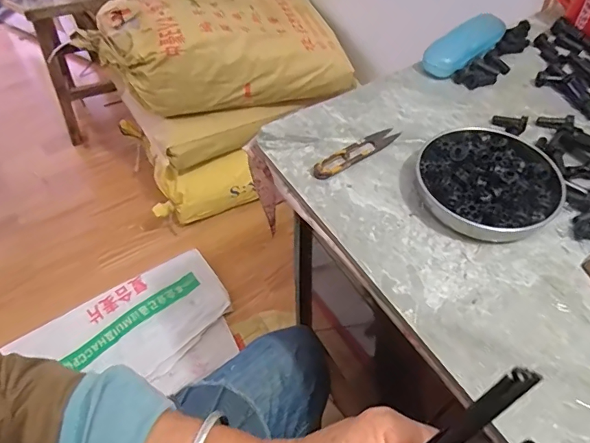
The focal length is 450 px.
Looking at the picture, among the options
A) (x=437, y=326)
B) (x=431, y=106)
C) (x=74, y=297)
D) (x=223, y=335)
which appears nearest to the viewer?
(x=437, y=326)

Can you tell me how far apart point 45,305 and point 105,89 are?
0.75 metres

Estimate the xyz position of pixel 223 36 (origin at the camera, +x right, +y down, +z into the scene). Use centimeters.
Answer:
(-18.4, -48.1, 115.2)

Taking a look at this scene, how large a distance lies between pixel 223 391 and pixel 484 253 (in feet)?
1.12

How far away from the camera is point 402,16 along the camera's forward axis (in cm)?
174.4

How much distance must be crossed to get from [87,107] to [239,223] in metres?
0.95

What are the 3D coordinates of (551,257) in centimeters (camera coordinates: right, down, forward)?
(24.0, 3.4, 42.4)

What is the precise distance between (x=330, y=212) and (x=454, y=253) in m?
0.13

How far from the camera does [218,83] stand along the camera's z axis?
46.80 inches

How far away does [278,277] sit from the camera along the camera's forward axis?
52.53 inches

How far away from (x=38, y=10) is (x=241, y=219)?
892 mm

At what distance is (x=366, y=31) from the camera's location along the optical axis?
71.01 inches

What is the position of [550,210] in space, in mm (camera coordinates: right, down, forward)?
(244, -10, 430)

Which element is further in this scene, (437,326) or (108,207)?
(108,207)

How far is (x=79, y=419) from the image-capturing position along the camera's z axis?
0.29 meters

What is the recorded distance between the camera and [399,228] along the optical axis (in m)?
0.45

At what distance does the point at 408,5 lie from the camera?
1.73 m

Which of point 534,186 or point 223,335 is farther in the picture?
point 223,335

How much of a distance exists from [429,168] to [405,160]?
0.05 m

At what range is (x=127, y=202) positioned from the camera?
60.24 inches

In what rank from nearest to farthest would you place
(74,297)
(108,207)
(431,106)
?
(431,106) → (74,297) → (108,207)

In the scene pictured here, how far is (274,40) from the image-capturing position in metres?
1.23

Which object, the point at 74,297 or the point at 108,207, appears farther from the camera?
the point at 108,207
